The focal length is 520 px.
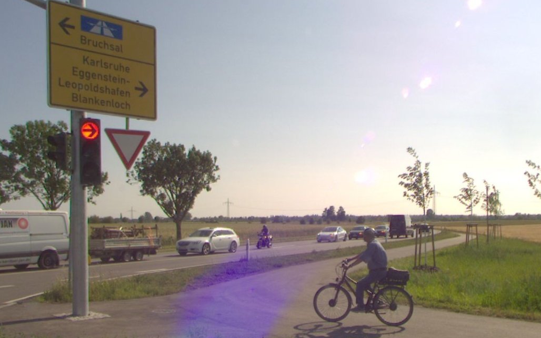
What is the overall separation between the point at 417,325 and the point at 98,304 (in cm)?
650

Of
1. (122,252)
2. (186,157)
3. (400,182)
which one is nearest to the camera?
(400,182)

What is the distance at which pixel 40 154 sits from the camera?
133ft

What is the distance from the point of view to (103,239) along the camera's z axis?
23187 mm

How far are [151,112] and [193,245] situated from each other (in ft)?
63.6

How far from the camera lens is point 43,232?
20.7m

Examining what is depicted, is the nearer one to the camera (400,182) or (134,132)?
(134,132)

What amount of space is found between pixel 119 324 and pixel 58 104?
148 inches

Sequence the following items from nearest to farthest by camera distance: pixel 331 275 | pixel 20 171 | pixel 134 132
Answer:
pixel 134 132 → pixel 331 275 → pixel 20 171

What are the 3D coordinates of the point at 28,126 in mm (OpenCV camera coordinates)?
(-17802, -2925, 39376)

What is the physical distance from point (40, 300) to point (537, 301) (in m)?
10.7

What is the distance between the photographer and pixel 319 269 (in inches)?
818

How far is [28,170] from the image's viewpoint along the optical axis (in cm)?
4043

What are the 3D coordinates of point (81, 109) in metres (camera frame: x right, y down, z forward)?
(-3.31, -0.98, 9.36)

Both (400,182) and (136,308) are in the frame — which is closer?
(136,308)

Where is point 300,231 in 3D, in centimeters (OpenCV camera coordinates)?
(449, 913, 7718)

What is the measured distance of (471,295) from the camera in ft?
41.6

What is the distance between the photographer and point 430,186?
2036 centimetres

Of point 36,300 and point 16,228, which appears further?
point 16,228

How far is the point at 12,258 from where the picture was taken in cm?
1944

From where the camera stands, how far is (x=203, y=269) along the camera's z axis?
18929 millimetres

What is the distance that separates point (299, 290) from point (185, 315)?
478 centimetres

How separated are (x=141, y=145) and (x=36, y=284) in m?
7.02
